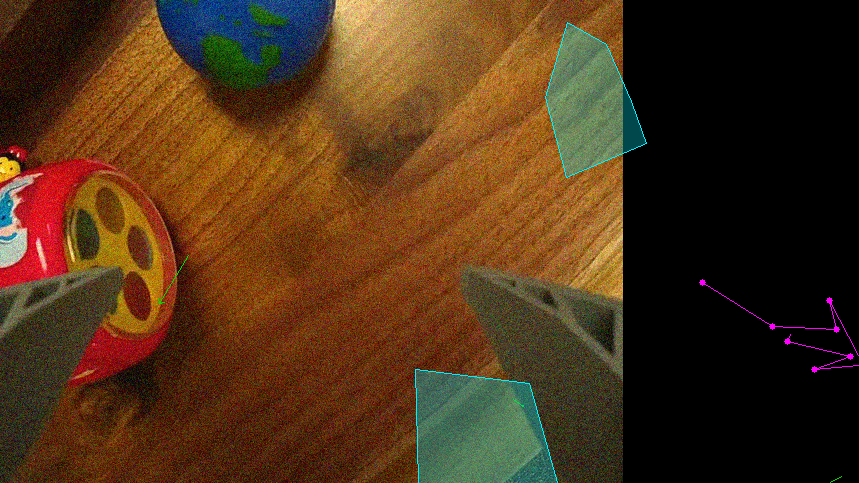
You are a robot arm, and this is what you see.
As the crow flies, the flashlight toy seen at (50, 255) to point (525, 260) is eighteen centimetres.
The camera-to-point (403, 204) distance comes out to twenty-two centimetres.
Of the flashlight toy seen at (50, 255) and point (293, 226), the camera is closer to the flashlight toy seen at (50, 255).
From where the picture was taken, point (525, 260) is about twenty-two centimetres away.
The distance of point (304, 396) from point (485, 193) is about eleven centimetres.
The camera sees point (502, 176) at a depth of twenty-one centimetres.
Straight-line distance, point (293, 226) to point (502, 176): nine centimetres.
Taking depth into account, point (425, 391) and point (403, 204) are eight centimetres apart.
